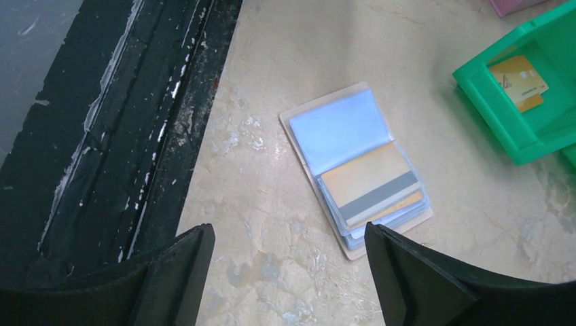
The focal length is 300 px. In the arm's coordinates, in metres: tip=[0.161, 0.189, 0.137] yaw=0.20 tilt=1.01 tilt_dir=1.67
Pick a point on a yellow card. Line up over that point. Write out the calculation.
Yellow card: pixel (519, 80)
Spot straight below the gripper: (265, 242)
Error right in the picture ~ 0.308 m
Error up in the picture ~ 0.191 m
Picture right, in the arm's axes = (cos(yaw), sin(yaw)) = (cos(0.20), sin(0.20)) = (0.980, 0.199)
Picture up, in the arm's axes = (-sin(yaw), cos(yaw)) = (-0.199, 0.980)
Move = error right * picture right + error up * picture up = 0.308 * (0.980, 0.199) + 0.191 * (-0.199, 0.980) = (0.264, 0.248) m
New position = tip + move = (0.161, 0.189) + (0.264, 0.248) = (0.425, 0.437) m
Length of the move = sqrt(0.264**2 + 0.248**2) = 0.362 m
Lined up already (within 0.02 m)? 0.362 >= 0.02, so no
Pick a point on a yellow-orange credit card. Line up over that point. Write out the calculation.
Yellow-orange credit card: pixel (370, 183)
Spot straight below the gripper: (265, 242)
Error right in the picture ~ 0.098 m
Error up in the picture ~ 0.054 m
Picture right, in the arm's axes = (cos(yaw), sin(yaw)) = (cos(0.20), sin(0.20)) = (0.980, 0.199)
Picture up, in the arm's axes = (-sin(yaw), cos(yaw)) = (-0.199, 0.980)
Move = error right * picture right + error up * picture up = 0.098 * (0.980, 0.199) + 0.054 * (-0.199, 0.980) = (0.085, 0.072) m
New position = tip + move = (0.161, 0.189) + (0.085, 0.072) = (0.246, 0.261) m
Length of the move = sqrt(0.085**2 + 0.072**2) = 0.111 m
Lined up already (within 0.02 m)? 0.111 >= 0.02, so no
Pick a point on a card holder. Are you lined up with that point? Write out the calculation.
Card holder: pixel (356, 166)
Spot straight below the gripper: (265, 242)
Error right in the picture ~ 0.086 m
Error up in the picture ~ 0.070 m
Picture right, in the arm's axes = (cos(yaw), sin(yaw)) = (cos(0.20), sin(0.20)) = (0.980, 0.199)
Picture up, in the arm's axes = (-sin(yaw), cos(yaw)) = (-0.199, 0.980)
Move = error right * picture right + error up * picture up = 0.086 * (0.980, 0.199) + 0.070 * (-0.199, 0.980) = (0.070, 0.086) m
New position = tip + move = (0.161, 0.189) + (0.070, 0.086) = (0.231, 0.275) m
Length of the move = sqrt(0.070**2 + 0.086**2) = 0.111 m
Lined up (within 0.02 m)? 0.111 >= 0.02, so no
